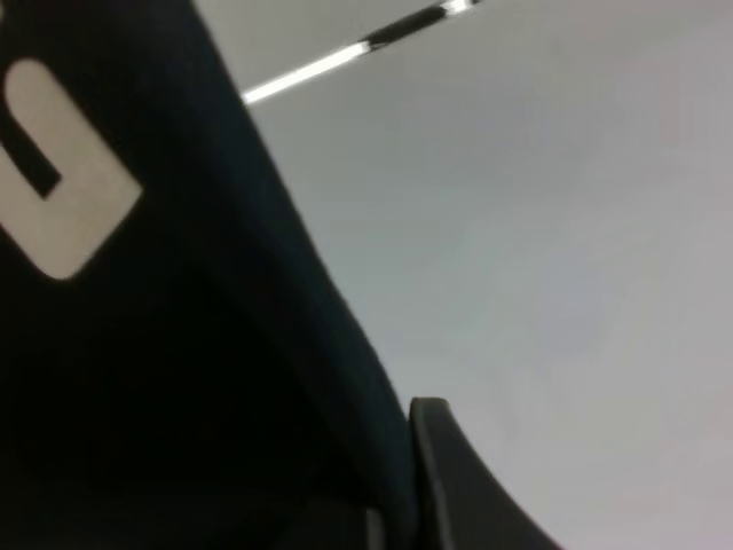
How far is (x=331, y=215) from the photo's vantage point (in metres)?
0.427

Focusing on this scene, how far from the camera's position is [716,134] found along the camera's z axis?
34.4 cm

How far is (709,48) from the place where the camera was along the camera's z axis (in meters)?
0.333

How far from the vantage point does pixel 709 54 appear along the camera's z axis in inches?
13.14
